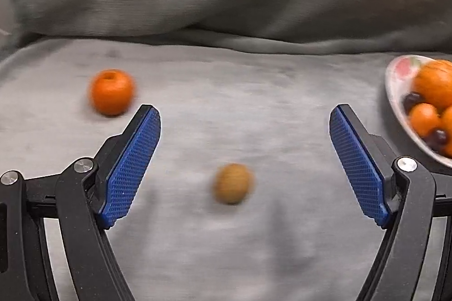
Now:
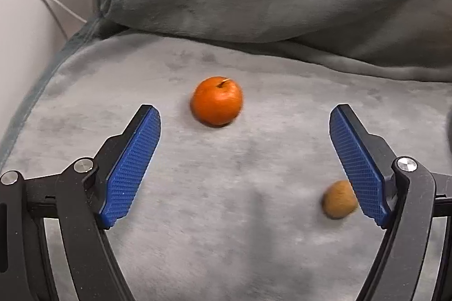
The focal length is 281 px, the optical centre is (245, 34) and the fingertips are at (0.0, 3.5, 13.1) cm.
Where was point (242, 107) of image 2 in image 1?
[135, 96]
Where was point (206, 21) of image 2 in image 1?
[107, 19]
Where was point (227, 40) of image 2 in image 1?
[130, 35]
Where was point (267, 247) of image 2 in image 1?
[156, 231]
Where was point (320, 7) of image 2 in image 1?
out of view
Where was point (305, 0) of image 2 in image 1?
out of view
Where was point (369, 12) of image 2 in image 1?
out of view
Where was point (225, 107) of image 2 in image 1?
[114, 96]
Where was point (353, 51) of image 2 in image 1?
[263, 30]
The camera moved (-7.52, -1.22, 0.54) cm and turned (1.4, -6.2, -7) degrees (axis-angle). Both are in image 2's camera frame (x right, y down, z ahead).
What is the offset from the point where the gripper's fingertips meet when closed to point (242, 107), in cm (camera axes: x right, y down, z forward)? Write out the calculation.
Same point in image 1: (135, 96)
Lens distortion: too large to triangulate
Depth ≈ 22.3 cm
Right of the camera = (x - centre x) × depth / focal length = (242 - 245) × 22.3 / 281 = -0.2 cm
Down from the camera = (y - centre y) × depth / focal length = (107 - 34) × 22.3 / 281 = 5.8 cm
From the fingertips = (right, down, depth) - fingertips = (-0.2, 5.8, 22.3) - (0.0, 3.5, 13.1) = (-0.2, 2.3, 9.2) cm
Is that point where the fingertips would close? no
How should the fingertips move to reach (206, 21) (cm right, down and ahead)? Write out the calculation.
Same point in image 1: (107, 19)
Lens distortion: too large to triangulate
Depth ≈ 28.5 cm
Right of the camera ≈ -4.1 cm
Down from the camera ≈ -1.4 cm
From the fingertips = (right, down, depth) - fingertips = (-4.1, -1.4, 28.5) - (0.0, 3.5, 13.1) = (-4.1, -4.9, 15.4) cm
Is that point where the fingertips would close? no
